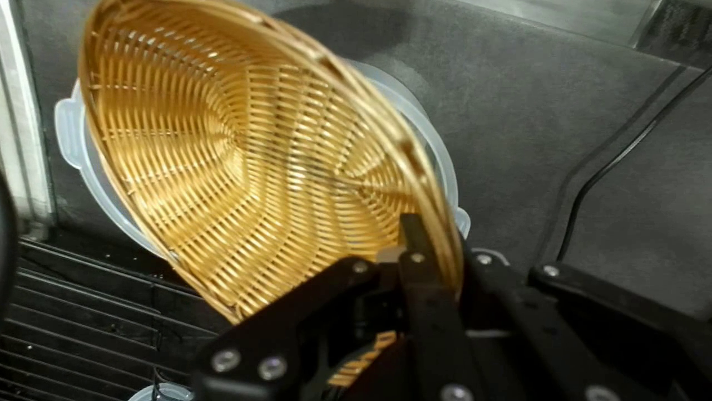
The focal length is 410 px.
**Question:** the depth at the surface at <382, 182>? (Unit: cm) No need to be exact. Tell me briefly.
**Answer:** That's 20 centimetres.

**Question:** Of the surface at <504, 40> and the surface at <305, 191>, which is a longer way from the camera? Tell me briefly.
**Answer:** The surface at <504, 40> is further away.

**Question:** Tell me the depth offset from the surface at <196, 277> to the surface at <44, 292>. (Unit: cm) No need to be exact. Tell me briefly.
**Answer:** Around 21 centimetres, I think.

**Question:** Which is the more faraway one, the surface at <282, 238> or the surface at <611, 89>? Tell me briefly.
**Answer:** the surface at <611, 89>

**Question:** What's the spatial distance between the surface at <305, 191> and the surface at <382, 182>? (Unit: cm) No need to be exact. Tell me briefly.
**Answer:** 5 centimetres

